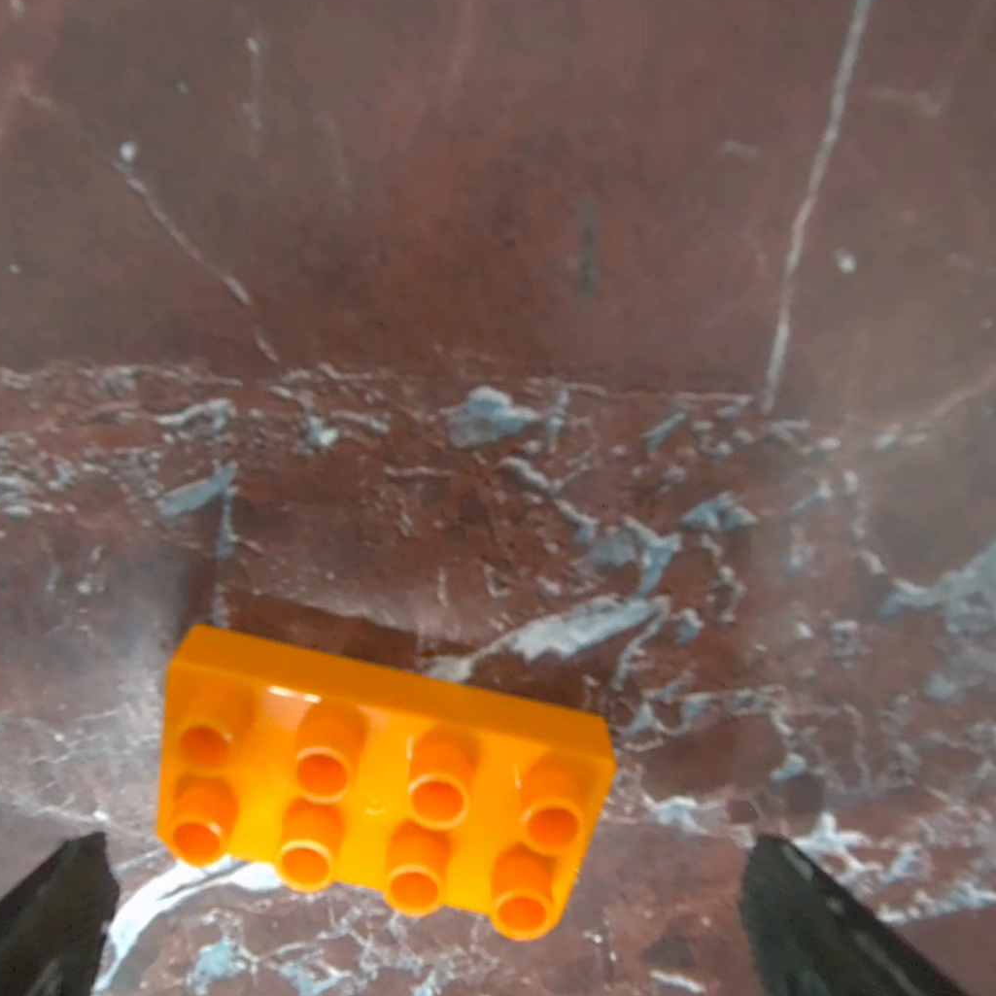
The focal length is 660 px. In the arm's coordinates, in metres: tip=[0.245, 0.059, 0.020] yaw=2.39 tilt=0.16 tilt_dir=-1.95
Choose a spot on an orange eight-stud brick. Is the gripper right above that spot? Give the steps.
Orange eight-stud brick: at (382, 772)
Going straight down, the gripper lands at: (426, 870)
Offset right in the image ≈ -0.006 m
Offset up in the image ≈ 0.015 m
Image right, in the arm's axes = (cos(yaw), sin(yaw)) = (cos(2.39), sin(2.39)) = (-0.731, 0.683)
Image up, in the arm's axes = (-sin(yaw), cos(yaw)) = (-0.683, -0.731)
Move = offset right × image right + offset up × image up = -0.006 × (-0.731, 0.683) + 0.015 × (-0.683, -0.731) = (-0.006, -0.015) m
Target = tip + move = (0.245, 0.059) + (-0.006, -0.015) = (0.239, 0.044) m
Length of the move = √((-0.006)² + (-0.015)²) = 0.016 m
Lined up (within 0.02 m)? 0.016 < 0.02, so yes
